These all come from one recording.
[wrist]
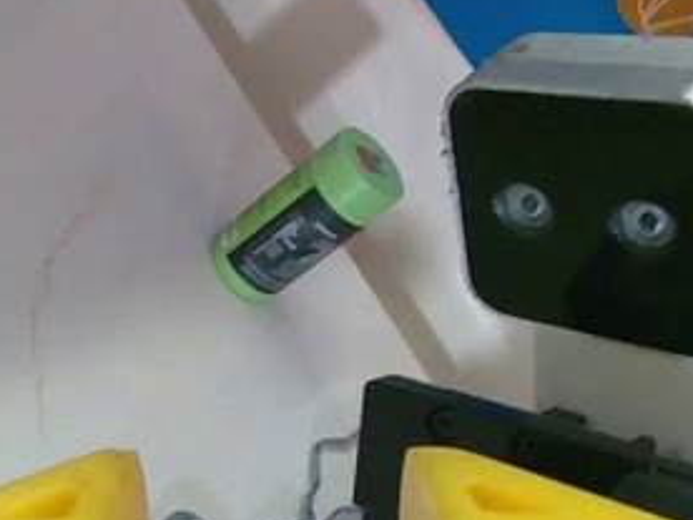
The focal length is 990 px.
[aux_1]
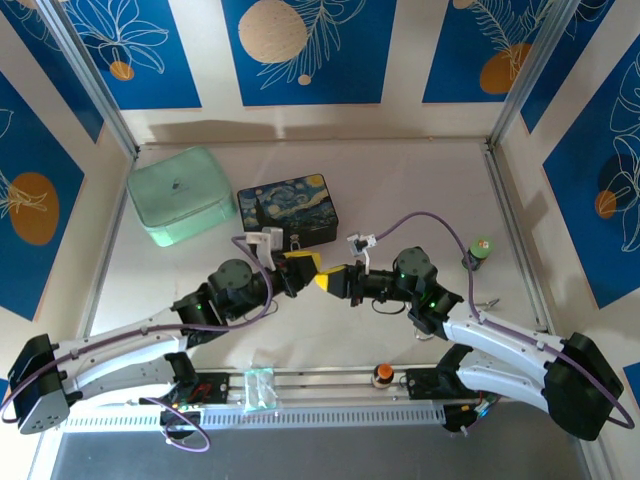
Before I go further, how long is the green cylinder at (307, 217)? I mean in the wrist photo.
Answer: 0.116m
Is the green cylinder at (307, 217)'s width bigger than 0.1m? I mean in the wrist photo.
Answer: no
